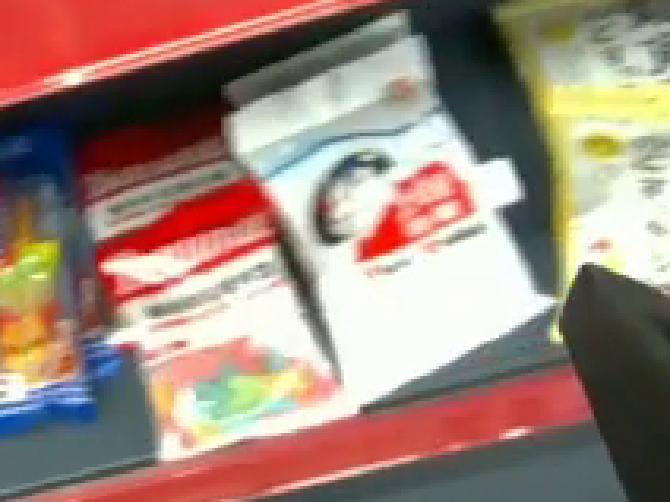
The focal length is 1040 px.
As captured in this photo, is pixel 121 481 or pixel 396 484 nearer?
pixel 121 481

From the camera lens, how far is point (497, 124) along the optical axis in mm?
774

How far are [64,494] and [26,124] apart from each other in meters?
0.288

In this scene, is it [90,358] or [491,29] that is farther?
[491,29]

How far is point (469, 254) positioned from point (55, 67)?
0.405m

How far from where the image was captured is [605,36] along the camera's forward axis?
0.793 metres

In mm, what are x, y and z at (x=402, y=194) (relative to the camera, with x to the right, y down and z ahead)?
(39, -34, 696)

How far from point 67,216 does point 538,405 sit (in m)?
0.337

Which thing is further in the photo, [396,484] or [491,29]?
[396,484]

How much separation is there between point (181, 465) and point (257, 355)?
3.36 inches

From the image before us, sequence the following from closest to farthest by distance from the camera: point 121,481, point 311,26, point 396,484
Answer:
point 121,481 < point 311,26 < point 396,484

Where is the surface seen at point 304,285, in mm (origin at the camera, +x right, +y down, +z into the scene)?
(-22, 24, 695)

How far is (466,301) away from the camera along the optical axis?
68.1 cm

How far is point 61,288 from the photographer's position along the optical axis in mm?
680

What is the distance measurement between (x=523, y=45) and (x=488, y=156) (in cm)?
9.3

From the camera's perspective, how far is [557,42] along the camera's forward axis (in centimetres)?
79.4

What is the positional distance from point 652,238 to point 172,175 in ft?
1.021

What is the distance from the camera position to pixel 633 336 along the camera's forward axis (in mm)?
122

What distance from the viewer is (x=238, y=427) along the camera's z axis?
0.650 m

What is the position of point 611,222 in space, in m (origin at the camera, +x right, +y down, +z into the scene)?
(0.165, -0.015, 0.706)

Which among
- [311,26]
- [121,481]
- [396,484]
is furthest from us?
[396,484]

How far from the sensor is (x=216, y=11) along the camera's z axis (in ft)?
1.081

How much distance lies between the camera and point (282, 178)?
2.294 feet
